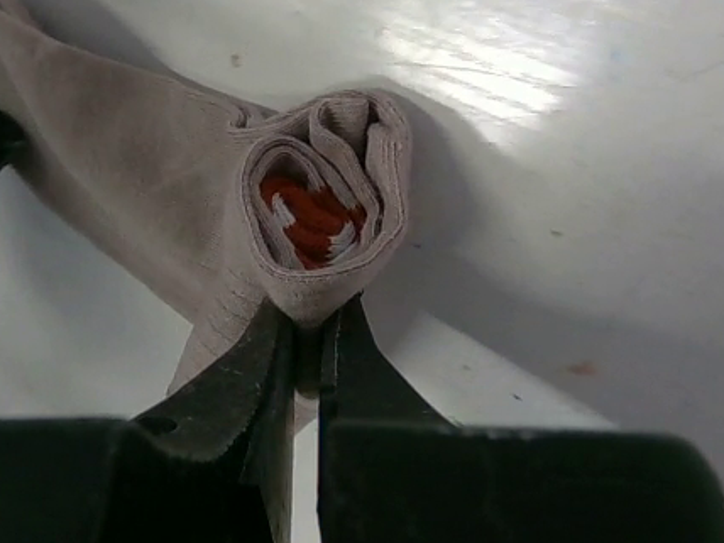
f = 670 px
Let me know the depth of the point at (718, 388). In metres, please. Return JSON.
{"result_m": 0.126}
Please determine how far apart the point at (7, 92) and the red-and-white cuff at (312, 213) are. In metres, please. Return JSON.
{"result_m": 0.118}
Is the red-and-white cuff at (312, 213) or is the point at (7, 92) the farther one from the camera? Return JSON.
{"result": "point at (7, 92)"}
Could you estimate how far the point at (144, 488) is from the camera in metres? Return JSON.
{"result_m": 0.041}
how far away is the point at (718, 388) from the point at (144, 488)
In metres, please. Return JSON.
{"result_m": 0.117}
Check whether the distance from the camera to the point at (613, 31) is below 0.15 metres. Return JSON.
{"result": true}
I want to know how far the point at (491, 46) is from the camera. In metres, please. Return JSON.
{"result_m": 0.120}
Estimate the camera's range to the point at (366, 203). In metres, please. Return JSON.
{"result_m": 0.138}
